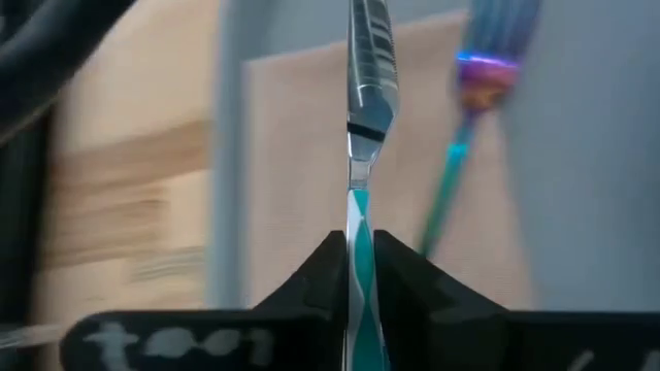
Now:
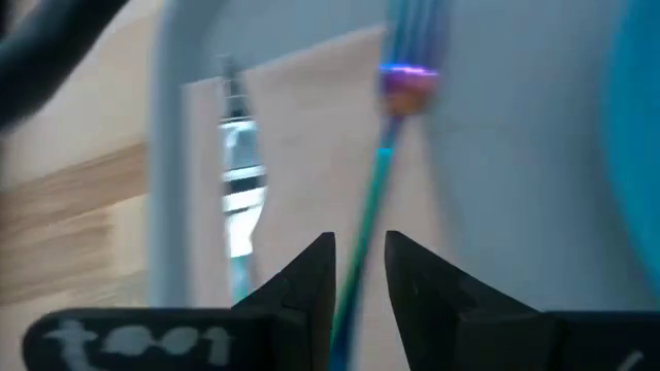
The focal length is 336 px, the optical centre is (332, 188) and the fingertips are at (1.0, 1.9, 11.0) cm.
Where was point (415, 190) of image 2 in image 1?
[487, 190]
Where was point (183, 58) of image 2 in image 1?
[247, 37]
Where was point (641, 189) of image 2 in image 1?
out of view
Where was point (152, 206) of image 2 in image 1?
[212, 185]
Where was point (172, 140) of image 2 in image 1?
[234, 120]
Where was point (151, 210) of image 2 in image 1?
[211, 189]
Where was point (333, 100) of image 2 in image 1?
[405, 89]
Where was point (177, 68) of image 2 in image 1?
[242, 46]
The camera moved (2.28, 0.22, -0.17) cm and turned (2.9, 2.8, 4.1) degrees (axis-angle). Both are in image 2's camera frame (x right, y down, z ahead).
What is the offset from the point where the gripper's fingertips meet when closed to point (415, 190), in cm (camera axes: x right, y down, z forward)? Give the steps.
Same point in image 1: (487, 190)
Lens distortion: small
Corrected for the turn = (487, 190) rotated by (-2.9, -2.8, -4.1) degrees = (468, 197)
Disparity in x = 468 − 415 = 53 px
Pixels from centre = 468 − 332 = 136 px
Depth = (focal length × move right − pixels from centre × move ahead) ÷ disparity = (336 × 2.28 − 136 × (-0.17)) ÷ 53 = (766.08 − (-23.12)) ÷ 53 = 789.2 ÷ 53 = 14.9 cm
Right of the camera = (x − centre x) × depth ÷ focal length = (415 − 332) × 14.9 ÷ 336 = 3.7 cm
Down from the camera = (y − centre y) × depth ÷ focal length = (190 − 188) × 14.9 ÷ 336 = 0.1 cm
Offset = (right, down, depth) − fingertips = (3.7, 0.1, 14.9) − (1.0, 1.9, 11.0) = (2.7, -1.8, 3.9) cm
Between the fingers? no
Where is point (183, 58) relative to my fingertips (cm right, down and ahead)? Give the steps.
Same point in image 1: (247, 37)
Lens distortion: small
Corrected for the turn = (247, 37) rotated by (-2.9, -2.8, -4.1) degrees = (221, 62)
Disparity in x = 221 − 183 = 38 px
Pixels from centre = 221 − 332 = -111 px
Depth = (focal length × move right − pixels from centre × move ahead) ÷ disparity = (336 × 2.28 − (-111) × (-0.17)) ÷ 38 = (766.08 − 18.87) ÷ 38 = 747.21 ÷ 38 = 19.7 cm
Right of the camera ≈ -8.9 cm
Down from the camera ≈ -7.8 cm
Offset = (right, down, depth) − fingertips = (-8.9, -7.8, 19.7) − (1.0, 1.9, 11.0) = (-9.9, -9.7, 8.7) cm
Between the fingers? no
